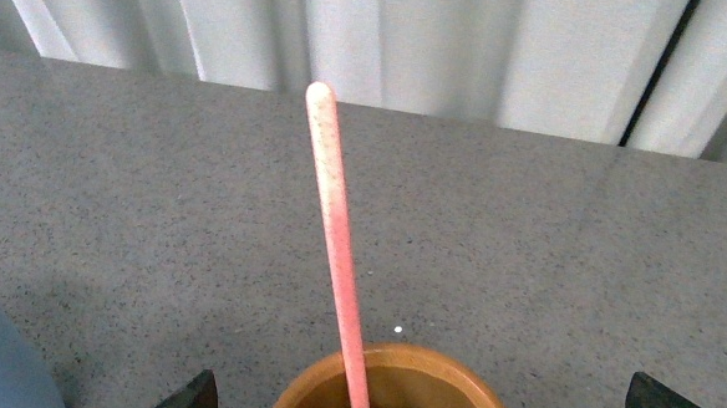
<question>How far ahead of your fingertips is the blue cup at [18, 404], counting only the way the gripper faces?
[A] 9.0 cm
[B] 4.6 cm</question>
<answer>[A] 9.0 cm</answer>
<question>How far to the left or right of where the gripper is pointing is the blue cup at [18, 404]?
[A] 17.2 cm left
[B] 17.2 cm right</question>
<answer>[A] 17.2 cm left</answer>
